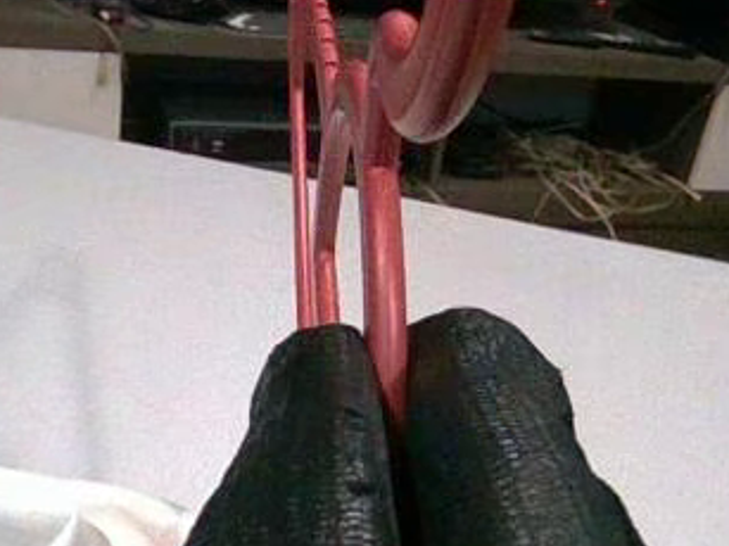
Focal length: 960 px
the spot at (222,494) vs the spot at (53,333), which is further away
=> The spot at (53,333)
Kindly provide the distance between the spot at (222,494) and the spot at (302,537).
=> 1.1 centimetres
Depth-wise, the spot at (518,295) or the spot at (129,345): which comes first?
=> The spot at (129,345)
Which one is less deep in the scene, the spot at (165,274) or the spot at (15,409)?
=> The spot at (15,409)
